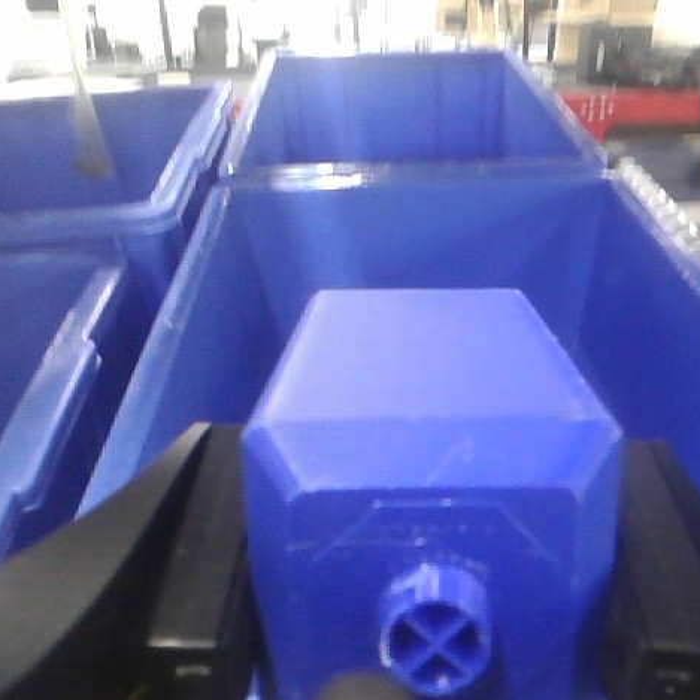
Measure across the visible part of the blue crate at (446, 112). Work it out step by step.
Physical size ≈ 34.6 cm
Edge pixels: (241, 116), (566, 110)
Apparent size = sqrt((566 - 241)^2 + (116 - 110)^2) = 325 px
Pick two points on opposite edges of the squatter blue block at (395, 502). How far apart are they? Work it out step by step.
Physical size ≈ 4.1 cm
Edge pixels: (248, 502), (615, 502)
Apparent size = 615 - 248 = 367 px
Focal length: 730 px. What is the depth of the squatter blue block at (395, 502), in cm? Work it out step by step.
Depth = focal length * physical size / apparent size = 730 * 4.1 / 367 = 8.2 cm
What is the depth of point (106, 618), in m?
0.070
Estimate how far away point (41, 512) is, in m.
0.348
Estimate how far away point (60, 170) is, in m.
0.824
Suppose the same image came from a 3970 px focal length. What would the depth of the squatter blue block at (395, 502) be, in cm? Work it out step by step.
Depth = focal length * physical size / apparent size = 3970 * 4.1 / 367 = 44.4 cm
